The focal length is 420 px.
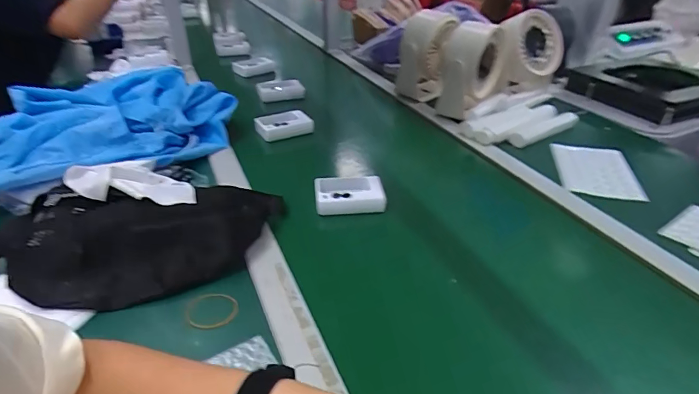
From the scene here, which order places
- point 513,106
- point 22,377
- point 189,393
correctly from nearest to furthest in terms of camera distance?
1. point 22,377
2. point 189,393
3. point 513,106

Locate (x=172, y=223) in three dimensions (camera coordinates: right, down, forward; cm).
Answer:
(-20.1, 3.0, 47.4)

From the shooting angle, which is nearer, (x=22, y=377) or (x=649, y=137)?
(x=22, y=377)

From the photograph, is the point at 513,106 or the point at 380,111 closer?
the point at 513,106

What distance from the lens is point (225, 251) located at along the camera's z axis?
47.5 centimetres

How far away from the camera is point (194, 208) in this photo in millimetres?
478

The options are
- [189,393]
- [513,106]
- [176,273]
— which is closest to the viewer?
[189,393]

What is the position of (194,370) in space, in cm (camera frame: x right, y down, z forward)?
(-10.2, 11.5, 27.5)

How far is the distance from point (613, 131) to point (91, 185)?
34.84 inches

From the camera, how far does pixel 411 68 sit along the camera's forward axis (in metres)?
0.926

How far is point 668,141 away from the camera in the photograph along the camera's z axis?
0.813 metres

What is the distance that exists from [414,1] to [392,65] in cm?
23.9

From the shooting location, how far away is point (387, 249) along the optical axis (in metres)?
0.924

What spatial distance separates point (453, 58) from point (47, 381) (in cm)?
80.1

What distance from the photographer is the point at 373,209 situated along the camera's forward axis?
1.915 feet

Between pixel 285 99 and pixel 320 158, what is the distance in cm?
21.7

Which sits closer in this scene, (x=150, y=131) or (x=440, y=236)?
(x=150, y=131)

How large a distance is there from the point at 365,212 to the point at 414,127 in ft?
1.199

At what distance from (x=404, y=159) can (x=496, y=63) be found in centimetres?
26.7

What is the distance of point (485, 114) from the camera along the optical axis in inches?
30.96

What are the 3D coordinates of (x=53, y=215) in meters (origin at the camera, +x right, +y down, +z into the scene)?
(-0.327, 0.021, 0.461)

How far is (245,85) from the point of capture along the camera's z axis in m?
1.062

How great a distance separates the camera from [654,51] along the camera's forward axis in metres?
1.136
